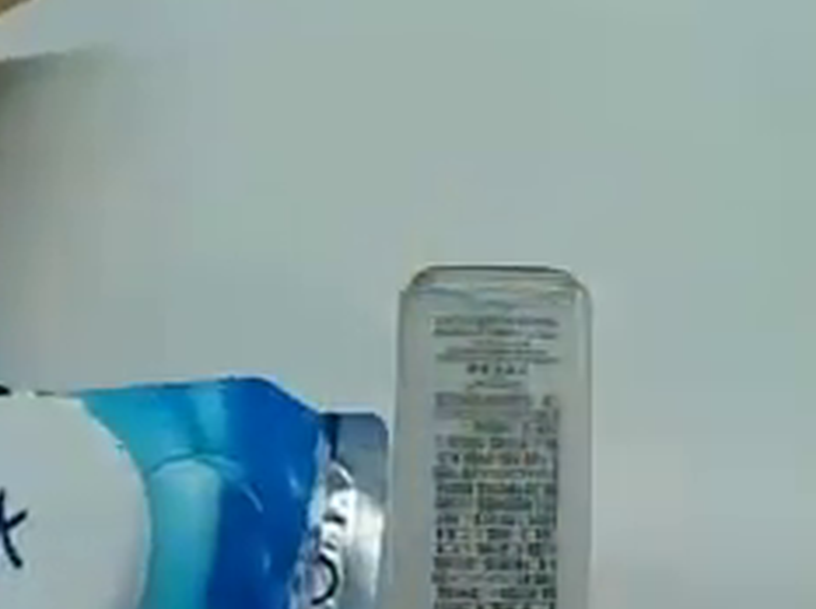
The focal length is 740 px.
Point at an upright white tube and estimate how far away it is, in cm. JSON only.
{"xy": [488, 526], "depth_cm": 9.7}
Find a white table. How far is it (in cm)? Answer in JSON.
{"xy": [684, 89], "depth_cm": 26.0}
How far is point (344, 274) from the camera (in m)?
0.221
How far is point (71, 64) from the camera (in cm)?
28.3
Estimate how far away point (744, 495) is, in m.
0.184
